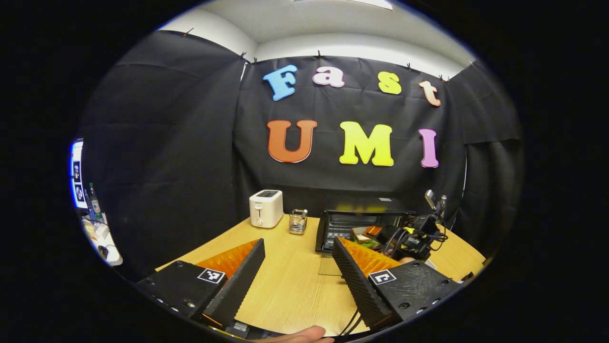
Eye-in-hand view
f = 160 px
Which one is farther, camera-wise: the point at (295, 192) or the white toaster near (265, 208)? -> The point at (295, 192) is further.
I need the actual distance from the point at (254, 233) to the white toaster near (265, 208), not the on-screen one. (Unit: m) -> About 0.127 meters apart.
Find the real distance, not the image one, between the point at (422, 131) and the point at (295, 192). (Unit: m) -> My estimate is 0.912 meters.
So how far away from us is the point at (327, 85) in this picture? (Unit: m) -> Its depth is about 0.824 meters.
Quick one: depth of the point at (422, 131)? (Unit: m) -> Maybe 0.697 meters.
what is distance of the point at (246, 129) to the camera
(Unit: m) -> About 0.862 meters from the camera.
